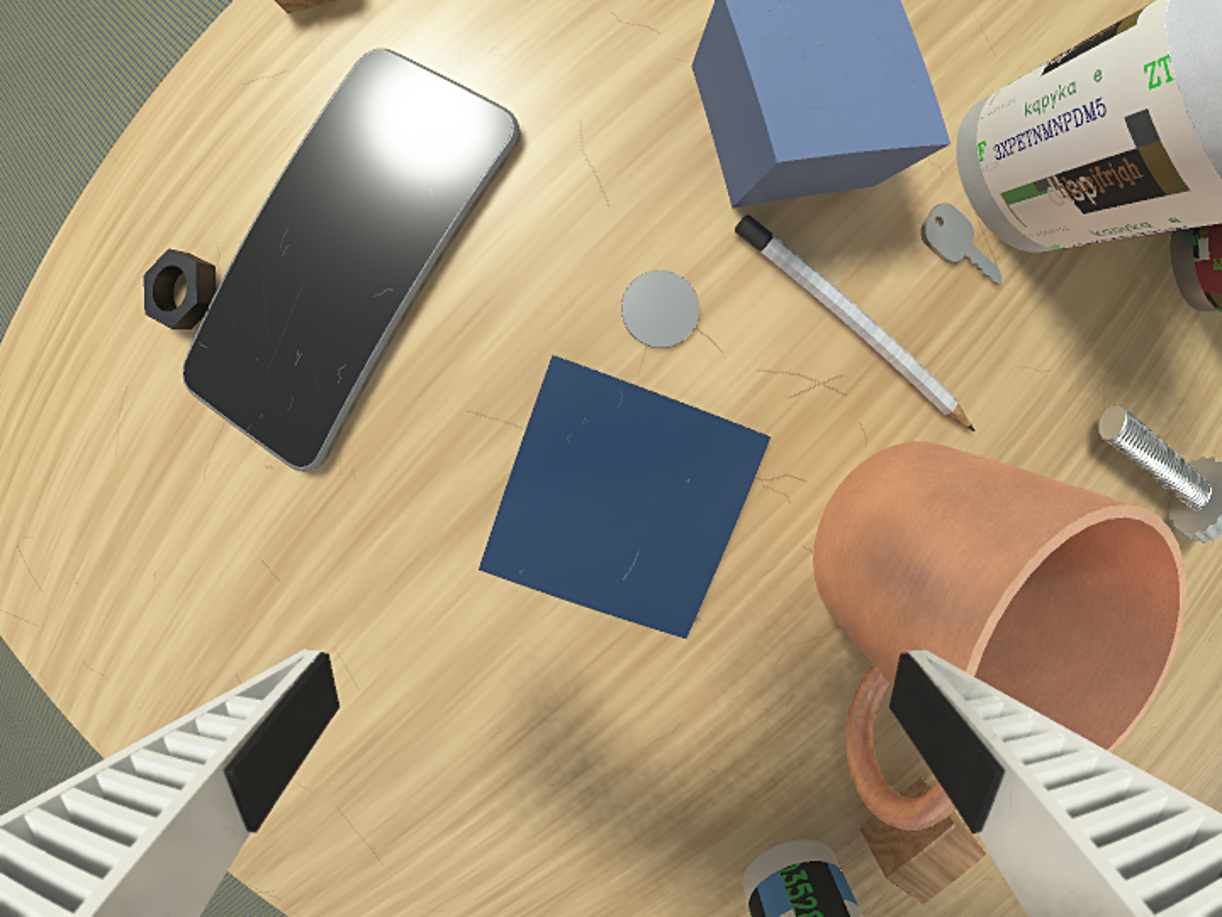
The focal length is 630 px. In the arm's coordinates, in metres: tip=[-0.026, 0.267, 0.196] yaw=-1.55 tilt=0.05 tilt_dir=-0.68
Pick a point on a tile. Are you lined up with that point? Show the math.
Tile: at (622, 498)
Spot straight below the gripper: (603, 525)
Offset right in the image: about 0.006 m
Offset up in the image: about 0.009 m
Image right, in the arm's axes = (cos(yaw), sin(yaw)) = (cos(-1.55), sin(-1.55)) = (0.021, -1.000)
Image up, in the arm's axes = (-sin(yaw), cos(yaw)) = (1.000, 0.021)
Move = offset right * image right + offset up * image up = 0.006 * (0.021, -1.000) + 0.009 * (1.000, 0.021) = (0.009, -0.006) m
New position = tip + move = (-0.026, 0.267) + (0.009, -0.006) = (-0.017, 0.261) m
Length of the move = sqrt(0.009^2 + (-0.006)^2) = 0.011 m
Lined up (within 0.02 m)? 0.011 < 0.02, so yes
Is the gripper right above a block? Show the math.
Block: at (813, 95)
Spot straight below the gripper: (603, 525)
Offset right in the image: about 0.055 m
Offset up in the image: about 0.127 m
Image right, in the arm's axes = (cos(yaw), sin(yaw)) = (cos(-1.55), sin(-1.55)) = (0.021, -1.000)
Image up, in the arm's axes = (-sin(yaw), cos(yaw)) = (1.000, 0.021)
Move = offset right * image right + offset up * image up = 0.055 * (0.021, -1.000) + 0.127 * (1.000, 0.021) = (0.128, -0.052) m
New position = tip + move = (-0.026, 0.267) + (0.128, -0.052) = (0.102, 0.215) m
Length of the move = sqrt(0.128^2 + (-0.052)^2) = 0.138 m
Lined up (within 0.02 m)? 0.138 >= 0.02, so no
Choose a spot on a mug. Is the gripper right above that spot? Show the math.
Mug: at (954, 574)
Spot straight below the gripper: (603, 525)
Offset right in the image: about 0.080 m
Offset up in the image: about 0.007 m, ignoring height (the point only appears below the landing spot because of the viewpoint)
Image right, in the arm's axes = (cos(yaw), sin(yaw)) = (cos(-1.55), sin(-1.55)) = (0.021, -1.000)
Image up, in the arm's axes = (-sin(yaw), cos(yaw)) = (1.000, 0.021)
Move = offset right * image right + offset up * image up = 0.080 * (0.021, -1.000) + 0.007 * (1.000, 0.021) = (0.009, -0.080) m
New position = tip + move = (-0.026, 0.267) + (0.009, -0.080) = (-0.017, 0.187) m
Length of the move = sqrt(0.009^2 + (-0.080)^2) = 0.081 m
Lined up (within 0.02 m)? 0.081 >= 0.02, so no
